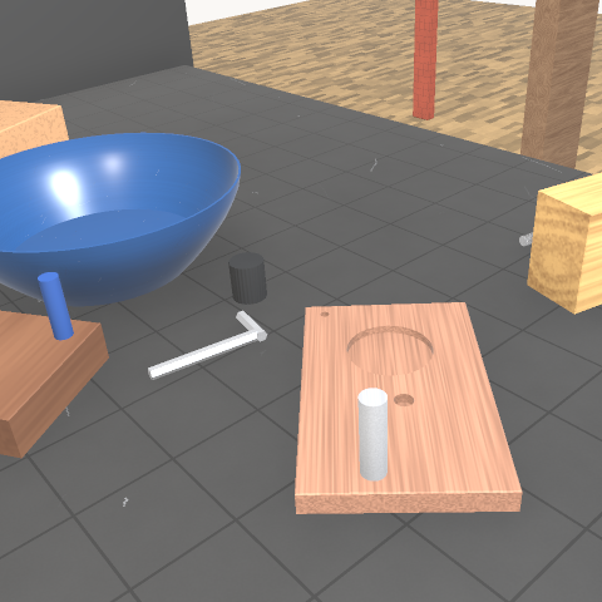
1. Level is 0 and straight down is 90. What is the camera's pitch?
31°
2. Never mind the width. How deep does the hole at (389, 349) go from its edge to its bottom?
0.4 cm
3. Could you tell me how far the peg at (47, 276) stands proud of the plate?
3.0 cm
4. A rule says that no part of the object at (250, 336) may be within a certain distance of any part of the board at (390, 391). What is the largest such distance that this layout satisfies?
1.8 cm
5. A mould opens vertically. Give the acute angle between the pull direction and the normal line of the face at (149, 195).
50°
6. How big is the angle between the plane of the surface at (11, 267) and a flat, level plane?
66°
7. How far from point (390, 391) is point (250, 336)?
8.1 cm
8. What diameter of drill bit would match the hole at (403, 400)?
0.8 cm
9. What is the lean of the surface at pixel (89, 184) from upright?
37°
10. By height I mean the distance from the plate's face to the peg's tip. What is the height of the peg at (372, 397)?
3.4 cm
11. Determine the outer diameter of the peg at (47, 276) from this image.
0.9 cm
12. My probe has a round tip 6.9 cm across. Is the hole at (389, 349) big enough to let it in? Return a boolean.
false
